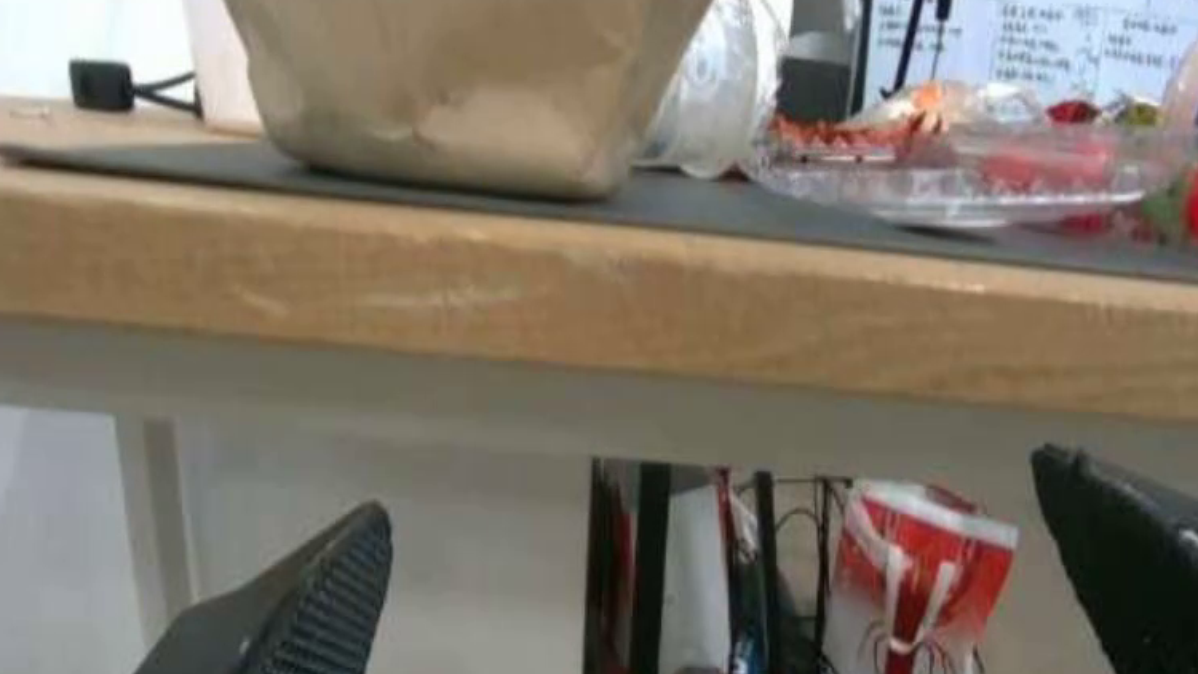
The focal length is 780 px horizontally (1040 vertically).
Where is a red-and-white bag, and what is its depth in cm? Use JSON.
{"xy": [922, 566], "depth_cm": 136.0}
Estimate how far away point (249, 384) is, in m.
0.182
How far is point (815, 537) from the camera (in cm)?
195.4
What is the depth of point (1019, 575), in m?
1.987
